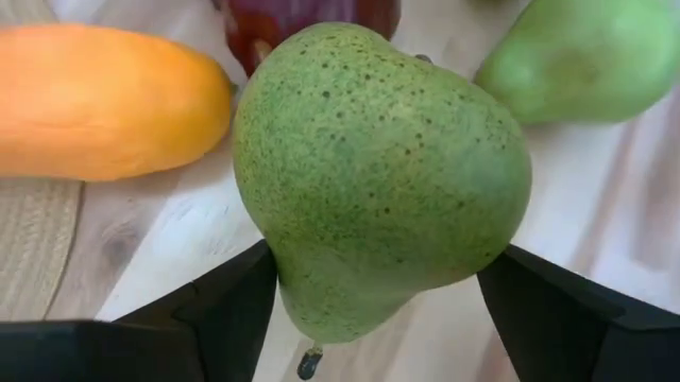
10 cm of clearance, enough for the speckled green pear? Format: JSON
Answer:
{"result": true}
Calculate the distance from the stem located at (308, 362) to the speckled green pear located at (381, 169). Measure in cm. Format: JSON
Answer:
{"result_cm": 13.1}
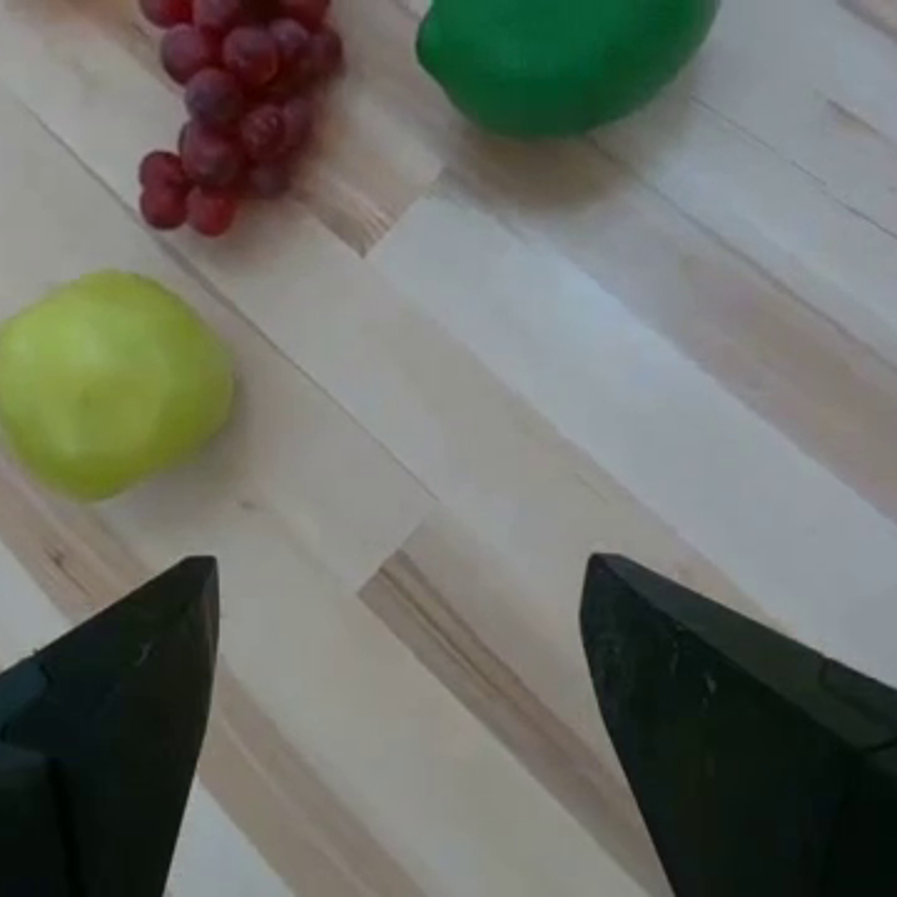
4 cm of clearance, enough for the green apple? Format: JSON
Answer:
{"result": false}
